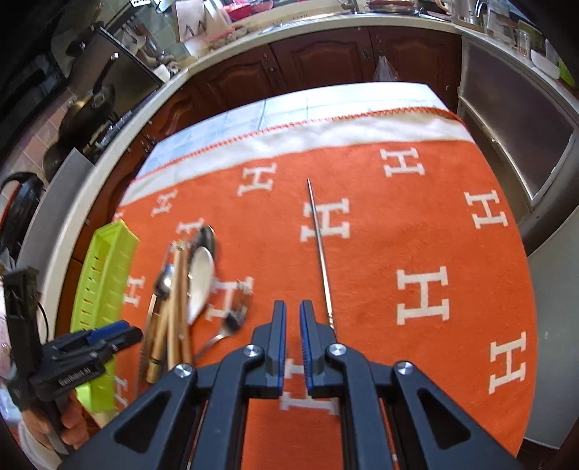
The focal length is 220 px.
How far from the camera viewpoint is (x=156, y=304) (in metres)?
0.222

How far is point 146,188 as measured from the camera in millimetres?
369

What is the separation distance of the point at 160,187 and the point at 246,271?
275mm

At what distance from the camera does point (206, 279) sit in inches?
7.88

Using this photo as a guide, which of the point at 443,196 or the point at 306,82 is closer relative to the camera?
the point at 443,196

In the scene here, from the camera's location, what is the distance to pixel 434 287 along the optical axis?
0.150 metres

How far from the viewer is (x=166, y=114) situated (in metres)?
0.572

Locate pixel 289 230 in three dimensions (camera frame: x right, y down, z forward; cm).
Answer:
(-0.1, -1.9, 21.6)

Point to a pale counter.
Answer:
(197, 62)

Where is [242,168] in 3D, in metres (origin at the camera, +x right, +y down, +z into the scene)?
(-0.065, -0.110, 0.284)

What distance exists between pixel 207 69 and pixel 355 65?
57.8cm

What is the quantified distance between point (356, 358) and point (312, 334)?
2.4 cm

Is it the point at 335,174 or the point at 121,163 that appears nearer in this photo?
the point at 335,174

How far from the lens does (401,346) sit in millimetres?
141

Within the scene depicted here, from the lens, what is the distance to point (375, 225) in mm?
190

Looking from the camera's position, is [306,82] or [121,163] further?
[306,82]

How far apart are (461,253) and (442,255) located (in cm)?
2.0

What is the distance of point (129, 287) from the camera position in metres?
0.262
